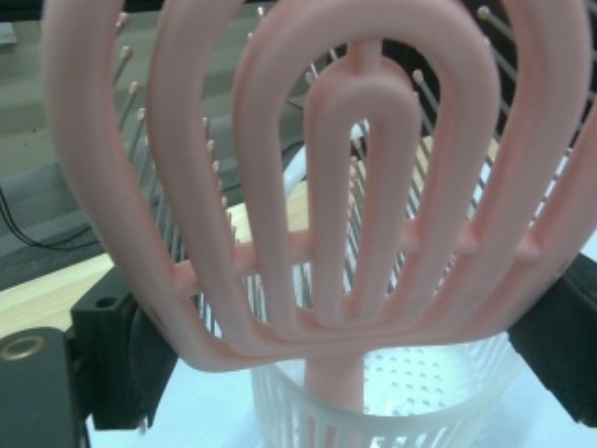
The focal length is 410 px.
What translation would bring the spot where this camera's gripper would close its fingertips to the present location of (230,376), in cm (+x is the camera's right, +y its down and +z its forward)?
(-4.9, 7.7, 11.3)

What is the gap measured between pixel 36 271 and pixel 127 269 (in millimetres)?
1357

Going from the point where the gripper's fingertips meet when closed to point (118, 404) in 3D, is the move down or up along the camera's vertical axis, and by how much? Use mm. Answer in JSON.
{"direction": "down", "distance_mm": 23}

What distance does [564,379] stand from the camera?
7.2cm

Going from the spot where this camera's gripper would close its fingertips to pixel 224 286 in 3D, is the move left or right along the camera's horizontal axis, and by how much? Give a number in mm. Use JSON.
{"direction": "left", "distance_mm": 24}

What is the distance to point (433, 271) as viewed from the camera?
7.4 centimetres

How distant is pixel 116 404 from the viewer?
0.069 m

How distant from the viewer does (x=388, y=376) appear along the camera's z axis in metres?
0.226

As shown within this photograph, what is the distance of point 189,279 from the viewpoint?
0.236ft

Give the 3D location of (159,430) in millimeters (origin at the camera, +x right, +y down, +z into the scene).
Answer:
(-69, 103, 202)

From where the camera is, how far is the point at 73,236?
1.321 metres

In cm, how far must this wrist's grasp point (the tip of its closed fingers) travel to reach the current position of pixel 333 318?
3.5

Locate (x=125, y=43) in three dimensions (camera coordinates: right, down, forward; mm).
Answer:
(-503, -525, 1181)

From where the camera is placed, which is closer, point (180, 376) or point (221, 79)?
point (180, 376)

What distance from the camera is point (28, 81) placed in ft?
3.496

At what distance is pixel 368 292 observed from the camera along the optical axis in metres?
0.077

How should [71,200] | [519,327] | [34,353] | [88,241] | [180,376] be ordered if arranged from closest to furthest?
[34,353] → [519,327] → [180,376] → [88,241] → [71,200]

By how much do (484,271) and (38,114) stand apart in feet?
4.333

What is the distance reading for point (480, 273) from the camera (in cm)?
7.4

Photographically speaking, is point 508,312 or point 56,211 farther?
point 56,211

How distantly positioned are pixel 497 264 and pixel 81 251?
1.400 metres

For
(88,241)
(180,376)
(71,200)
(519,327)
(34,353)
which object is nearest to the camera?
(34,353)

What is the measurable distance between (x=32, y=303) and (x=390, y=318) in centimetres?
29.3

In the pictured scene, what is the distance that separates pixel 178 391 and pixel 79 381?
0.559ft

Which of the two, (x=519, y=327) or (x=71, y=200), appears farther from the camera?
(x=71, y=200)

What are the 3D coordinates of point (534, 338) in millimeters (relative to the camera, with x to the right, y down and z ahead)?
(47, 23, 79)

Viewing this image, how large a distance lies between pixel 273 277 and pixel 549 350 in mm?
54
